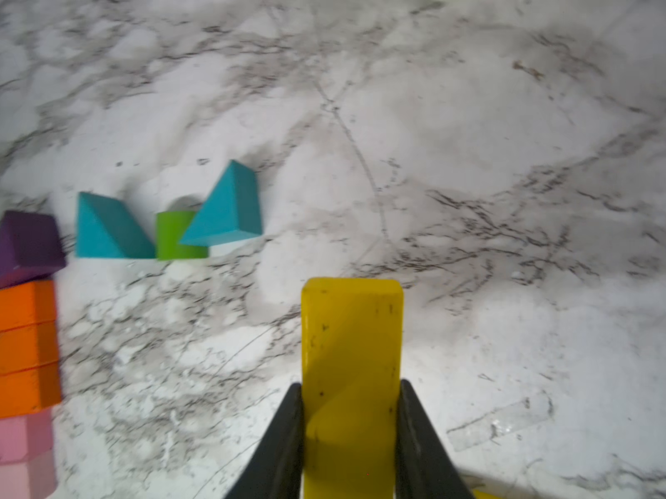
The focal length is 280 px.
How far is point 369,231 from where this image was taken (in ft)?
0.567

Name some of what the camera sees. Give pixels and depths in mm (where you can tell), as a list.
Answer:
- pink bars (10, 450)
- yellow bar (351, 337): 76 mm

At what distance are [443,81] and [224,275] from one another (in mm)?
182

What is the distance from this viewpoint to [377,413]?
0.078 meters

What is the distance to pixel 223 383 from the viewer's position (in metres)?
0.192

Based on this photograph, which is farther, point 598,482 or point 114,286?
point 114,286

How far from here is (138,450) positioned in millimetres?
208

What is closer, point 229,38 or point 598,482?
point 598,482

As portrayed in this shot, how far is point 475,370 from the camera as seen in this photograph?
6.07 inches

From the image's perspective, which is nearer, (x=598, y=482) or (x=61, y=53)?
(x=598, y=482)

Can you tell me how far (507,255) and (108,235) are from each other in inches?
9.56

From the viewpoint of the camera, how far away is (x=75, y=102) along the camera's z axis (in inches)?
9.48

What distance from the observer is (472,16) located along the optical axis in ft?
0.530

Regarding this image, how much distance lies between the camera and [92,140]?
0.234 m

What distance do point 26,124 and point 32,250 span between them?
4.54 inches

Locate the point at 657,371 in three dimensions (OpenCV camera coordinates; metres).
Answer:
(0.165, 0.058, 0.132)

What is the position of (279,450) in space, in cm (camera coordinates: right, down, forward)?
(-1.2, 4.5, 6.8)

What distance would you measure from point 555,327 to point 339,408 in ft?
0.447
